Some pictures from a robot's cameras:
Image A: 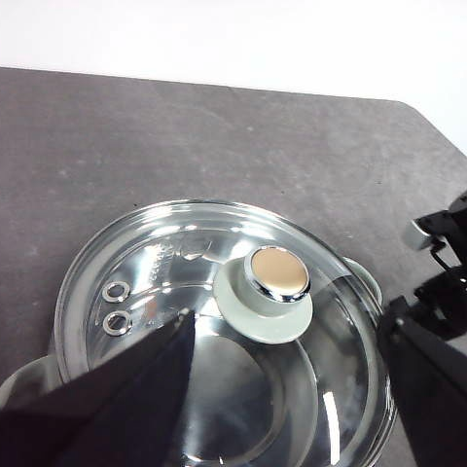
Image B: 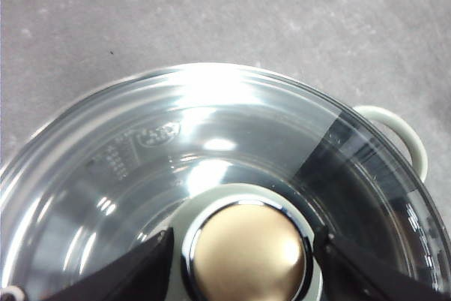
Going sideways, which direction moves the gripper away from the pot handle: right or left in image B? left
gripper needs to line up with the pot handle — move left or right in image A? left
